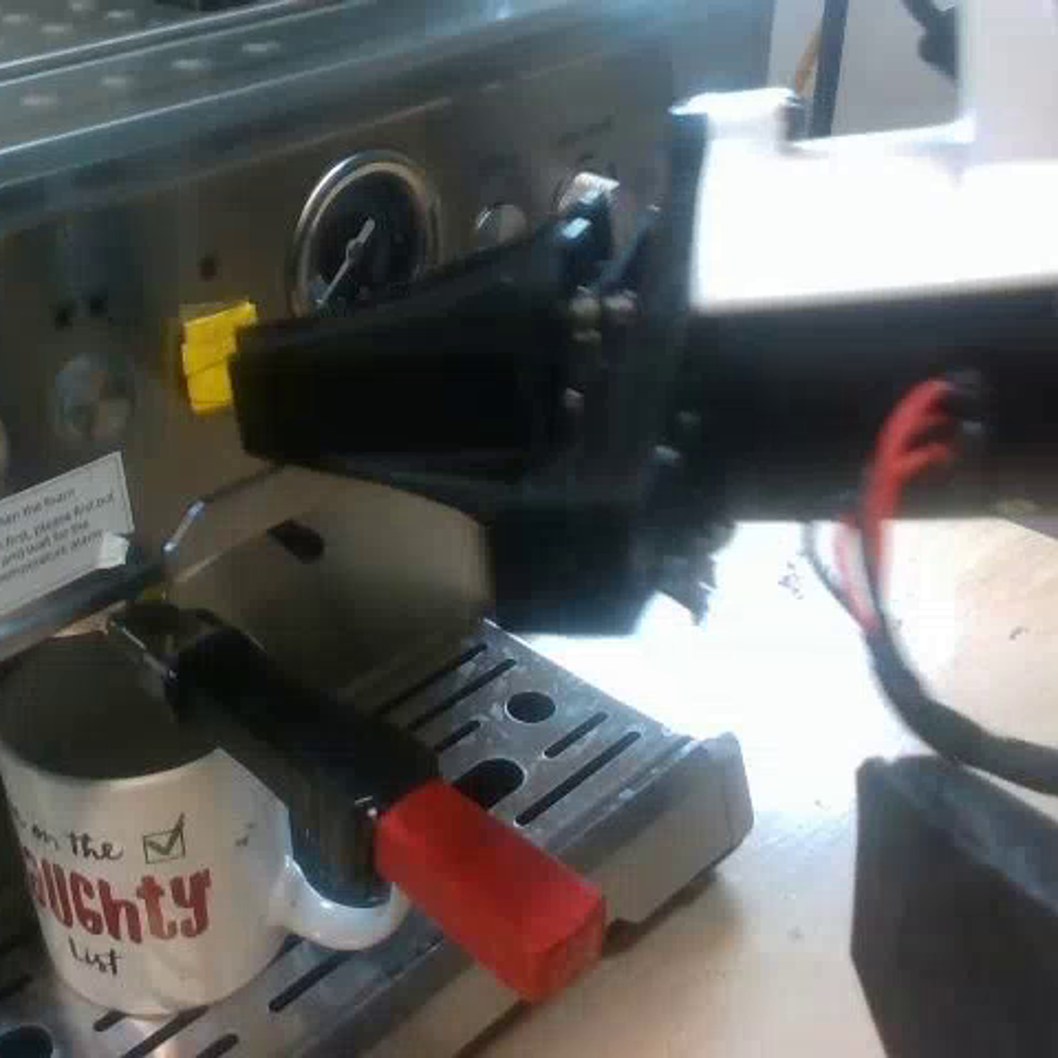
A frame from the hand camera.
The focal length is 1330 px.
Robot gripper fingers open to 10mm: is the red-ended holder located at (503, 898) too wide to fit between them? Answer yes or no.
=> yes
With the camera as the reference point, is the red-ended holder located at (503, 898) closer or farther than the drip tray located at (642, 805)?
=> closer
